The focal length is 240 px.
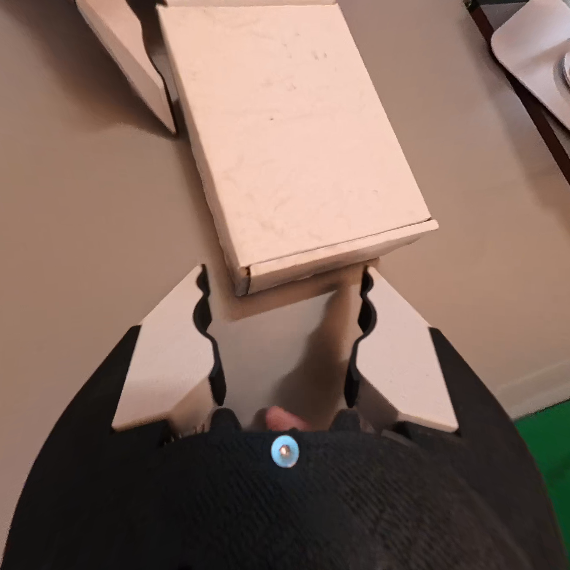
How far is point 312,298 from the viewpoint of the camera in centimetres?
16.2

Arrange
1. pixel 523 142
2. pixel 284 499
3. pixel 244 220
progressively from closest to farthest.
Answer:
pixel 284 499, pixel 244 220, pixel 523 142

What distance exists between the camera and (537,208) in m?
0.219

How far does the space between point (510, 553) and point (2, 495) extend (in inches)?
7.62

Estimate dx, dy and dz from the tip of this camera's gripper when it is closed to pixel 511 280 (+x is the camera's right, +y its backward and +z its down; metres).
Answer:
(0.187, -0.044, 0.011)

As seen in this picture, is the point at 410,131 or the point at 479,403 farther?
the point at 410,131

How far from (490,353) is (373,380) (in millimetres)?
173

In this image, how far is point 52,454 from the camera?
0.052 m

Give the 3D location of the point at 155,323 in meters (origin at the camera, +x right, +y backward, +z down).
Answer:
(-0.047, -0.087, 0.014)

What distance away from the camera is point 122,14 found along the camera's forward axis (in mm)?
123

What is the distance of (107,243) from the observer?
5.69 inches

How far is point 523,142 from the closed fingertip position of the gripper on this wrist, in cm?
27.7

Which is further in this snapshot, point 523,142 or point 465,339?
point 523,142

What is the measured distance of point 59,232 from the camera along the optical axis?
0.141 meters

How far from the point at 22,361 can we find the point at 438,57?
40.5cm

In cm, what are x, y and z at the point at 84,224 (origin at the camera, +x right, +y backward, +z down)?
(-12.1, -14.4, -3.6)

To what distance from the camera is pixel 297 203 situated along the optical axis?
0.115m

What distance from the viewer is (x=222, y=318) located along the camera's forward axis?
5.85 inches

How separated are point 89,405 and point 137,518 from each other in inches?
1.31

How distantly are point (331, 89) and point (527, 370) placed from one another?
24.1 centimetres

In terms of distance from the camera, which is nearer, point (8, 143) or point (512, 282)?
point (8, 143)

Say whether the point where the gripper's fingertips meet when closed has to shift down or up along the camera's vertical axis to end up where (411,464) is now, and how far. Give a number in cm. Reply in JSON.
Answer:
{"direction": "down", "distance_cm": 5.0}

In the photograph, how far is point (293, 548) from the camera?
0.125 ft

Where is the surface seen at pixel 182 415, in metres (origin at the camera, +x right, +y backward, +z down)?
(-0.028, -0.064, 0.035)

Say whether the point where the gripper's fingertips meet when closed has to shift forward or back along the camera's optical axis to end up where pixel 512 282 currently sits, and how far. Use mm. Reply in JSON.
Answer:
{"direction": "forward", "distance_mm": 44}

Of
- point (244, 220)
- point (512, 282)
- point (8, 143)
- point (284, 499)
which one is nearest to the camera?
point (284, 499)

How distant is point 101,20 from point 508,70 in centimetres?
35.7
